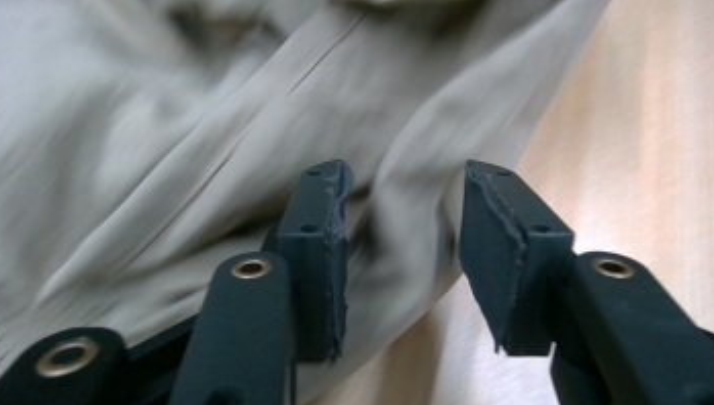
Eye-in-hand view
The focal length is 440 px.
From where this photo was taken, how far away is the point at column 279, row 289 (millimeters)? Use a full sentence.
Looking through the camera, the point at column 279, row 289 is about 69 mm away.
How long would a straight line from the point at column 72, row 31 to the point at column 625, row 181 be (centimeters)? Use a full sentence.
A straight line from the point at column 72, row 31 to the point at column 625, row 181 would be 20.6 cm long.
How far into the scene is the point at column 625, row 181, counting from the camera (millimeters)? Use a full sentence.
The estimated depth of the point at column 625, row 181 from the camera is 144 mm.
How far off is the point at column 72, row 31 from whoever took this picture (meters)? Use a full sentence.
The depth of the point at column 72, row 31 is 0.169 m.
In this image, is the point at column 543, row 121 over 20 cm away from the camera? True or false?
false
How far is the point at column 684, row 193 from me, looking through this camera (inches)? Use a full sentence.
The z-distance from the camera to the point at column 684, row 193 is 5.6 in.
